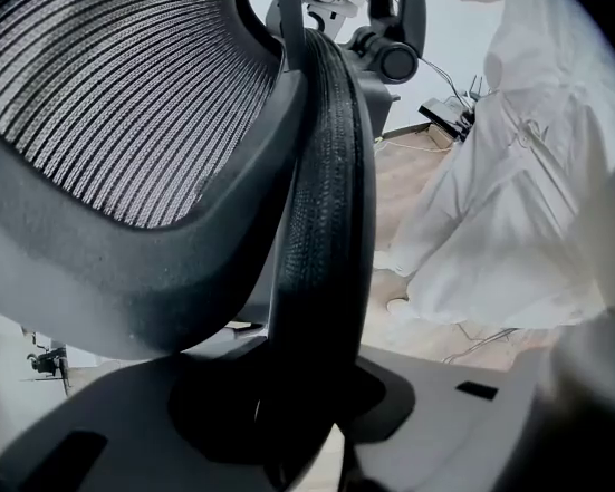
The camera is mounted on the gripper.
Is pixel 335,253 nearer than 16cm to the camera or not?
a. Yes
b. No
a
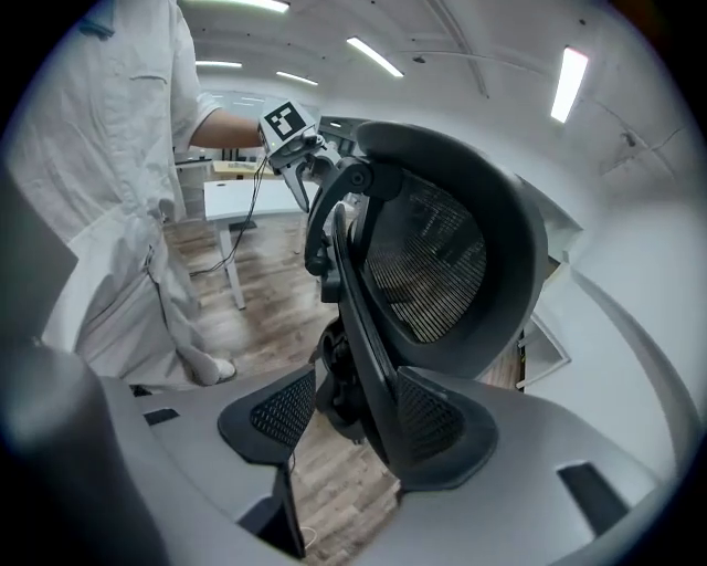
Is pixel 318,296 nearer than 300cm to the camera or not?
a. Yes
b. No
a
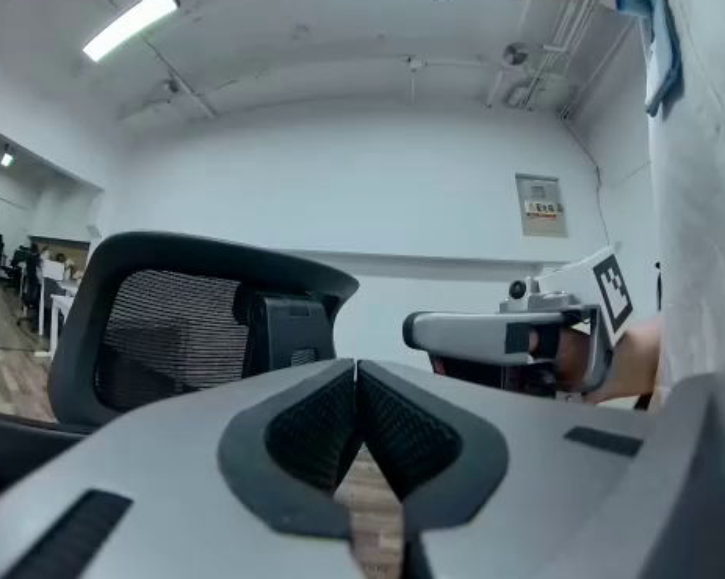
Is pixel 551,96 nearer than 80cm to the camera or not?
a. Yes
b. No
b
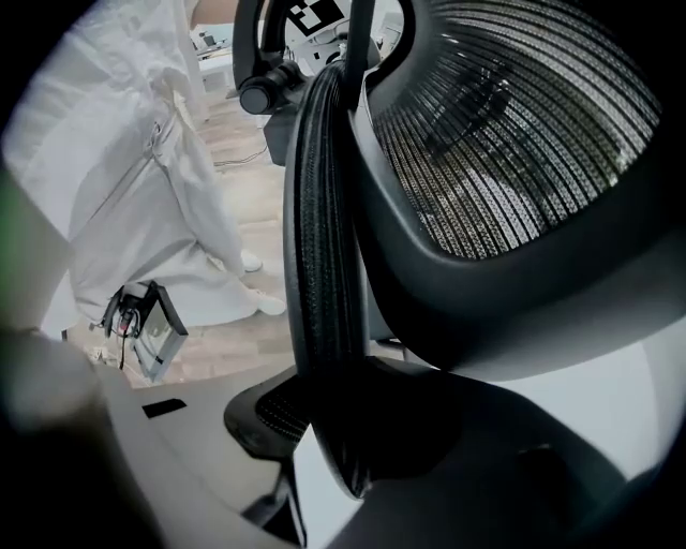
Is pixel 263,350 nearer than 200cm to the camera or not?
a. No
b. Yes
b
